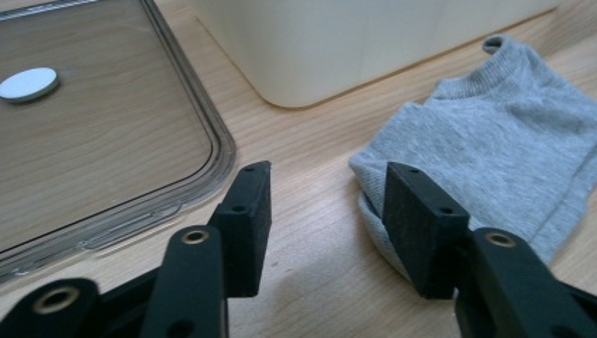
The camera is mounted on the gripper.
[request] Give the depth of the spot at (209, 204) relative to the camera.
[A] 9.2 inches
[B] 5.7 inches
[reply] B
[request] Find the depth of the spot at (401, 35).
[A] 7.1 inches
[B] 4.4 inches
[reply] A
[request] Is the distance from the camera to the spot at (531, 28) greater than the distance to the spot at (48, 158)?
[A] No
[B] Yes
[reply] B
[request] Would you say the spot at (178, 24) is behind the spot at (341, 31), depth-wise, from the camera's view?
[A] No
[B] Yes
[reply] B
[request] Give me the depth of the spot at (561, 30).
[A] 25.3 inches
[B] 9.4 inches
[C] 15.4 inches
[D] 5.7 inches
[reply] B
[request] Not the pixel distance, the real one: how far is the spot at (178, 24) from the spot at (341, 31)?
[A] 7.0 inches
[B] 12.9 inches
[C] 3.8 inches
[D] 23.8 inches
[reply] A
